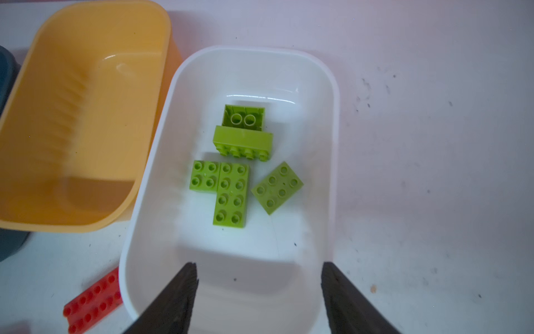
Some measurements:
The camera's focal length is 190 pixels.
Which of the lime green brick at x=245, y=143 or the studs-up red lego at x=86, y=310 has the larger y coordinate if y increases downward in the image?
the studs-up red lego
Which side of the photo, top or bottom, should a crop start from so that the studs-up red lego at x=86, y=310 disappears before the lime green brick at x=245, y=143?
bottom
Suppose the studs-up red lego at x=86, y=310 was accidentally set down in the green lego at x=280, y=184's spot. To return it, should it go right or left in this view?
left
